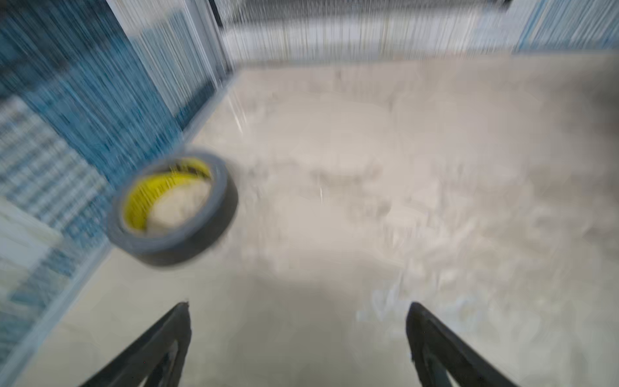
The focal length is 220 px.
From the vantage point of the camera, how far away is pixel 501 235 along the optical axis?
16.7cm

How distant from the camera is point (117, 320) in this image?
0.156 m

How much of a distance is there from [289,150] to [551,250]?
22.2 centimetres

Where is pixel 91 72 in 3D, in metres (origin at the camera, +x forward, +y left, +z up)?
(0.229, 0.244, 0.126)

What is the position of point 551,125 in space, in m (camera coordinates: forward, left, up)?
(0.227, -0.240, 0.064)

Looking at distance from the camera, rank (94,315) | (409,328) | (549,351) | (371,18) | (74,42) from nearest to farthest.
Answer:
(409,328), (549,351), (94,315), (74,42), (371,18)

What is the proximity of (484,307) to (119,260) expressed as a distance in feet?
0.901

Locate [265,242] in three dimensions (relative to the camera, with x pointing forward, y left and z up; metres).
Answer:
(0.182, 0.037, -0.037)

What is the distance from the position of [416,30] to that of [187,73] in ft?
1.264

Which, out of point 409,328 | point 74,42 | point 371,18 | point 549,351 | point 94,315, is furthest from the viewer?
point 371,18

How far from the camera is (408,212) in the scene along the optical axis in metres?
0.185

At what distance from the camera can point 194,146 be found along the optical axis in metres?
0.269

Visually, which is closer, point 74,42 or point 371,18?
point 74,42

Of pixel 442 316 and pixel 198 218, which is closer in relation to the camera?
pixel 442 316

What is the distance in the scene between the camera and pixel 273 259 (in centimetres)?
17.3

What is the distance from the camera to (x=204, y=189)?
219mm

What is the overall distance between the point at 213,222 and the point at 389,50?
379 millimetres

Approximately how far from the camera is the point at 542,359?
4.97 inches

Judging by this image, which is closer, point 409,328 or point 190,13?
point 409,328

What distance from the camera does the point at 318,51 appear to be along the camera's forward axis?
14.88 inches

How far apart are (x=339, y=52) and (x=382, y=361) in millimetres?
408

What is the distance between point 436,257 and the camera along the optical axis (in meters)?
0.162

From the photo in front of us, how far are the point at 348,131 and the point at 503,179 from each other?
5.77 inches
